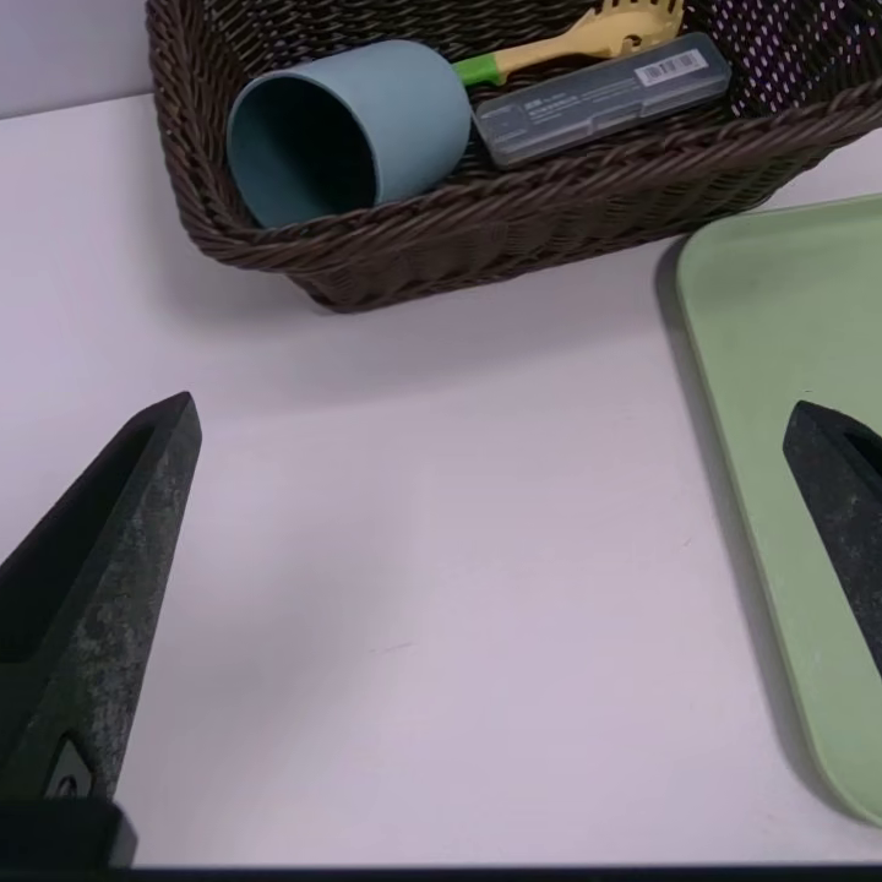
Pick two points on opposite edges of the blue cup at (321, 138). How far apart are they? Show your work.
Real span ≈ 11.1 cm
Opposite edges: (231, 164), (467, 99)
Apparent span = √((467 − 231)² + (164 − 99)²) = 245 px
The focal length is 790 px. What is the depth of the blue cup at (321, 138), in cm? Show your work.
Distance = focal length × real span ÷ apparent span = 790 × 11.1 ÷ 245 = 35.8 cm
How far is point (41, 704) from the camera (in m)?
0.069
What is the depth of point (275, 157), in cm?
34.1
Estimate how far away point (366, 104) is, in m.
0.324
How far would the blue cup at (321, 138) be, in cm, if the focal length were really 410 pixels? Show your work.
Distance = focal length × real span ÷ apparent span = 410 × 11.1 ÷ 245 = 18.6 cm
